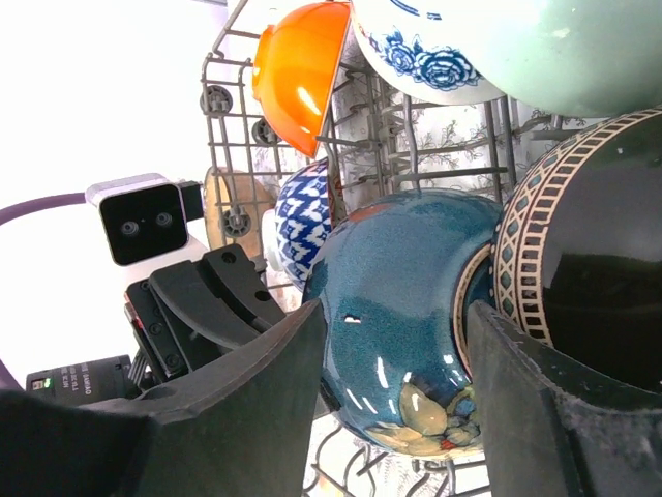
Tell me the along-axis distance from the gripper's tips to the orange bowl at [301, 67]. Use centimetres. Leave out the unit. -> 20.8
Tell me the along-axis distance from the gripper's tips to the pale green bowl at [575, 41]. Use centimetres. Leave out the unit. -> 5.2
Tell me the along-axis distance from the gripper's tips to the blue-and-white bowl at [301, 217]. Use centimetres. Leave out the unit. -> 12.8
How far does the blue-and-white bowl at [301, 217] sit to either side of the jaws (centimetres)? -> left: 6.3
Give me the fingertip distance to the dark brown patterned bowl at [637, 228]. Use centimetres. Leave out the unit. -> 7.6
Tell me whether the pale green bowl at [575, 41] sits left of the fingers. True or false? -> false
